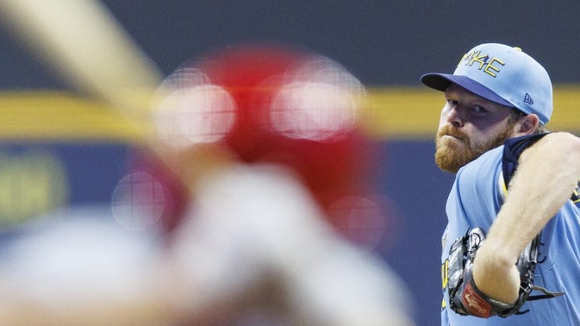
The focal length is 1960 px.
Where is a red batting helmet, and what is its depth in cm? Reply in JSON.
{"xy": [272, 124], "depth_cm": 212.9}
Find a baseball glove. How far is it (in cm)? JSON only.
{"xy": [474, 295], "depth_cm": 357.6}
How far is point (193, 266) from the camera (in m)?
2.01
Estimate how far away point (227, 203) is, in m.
2.03
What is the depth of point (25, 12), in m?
2.03
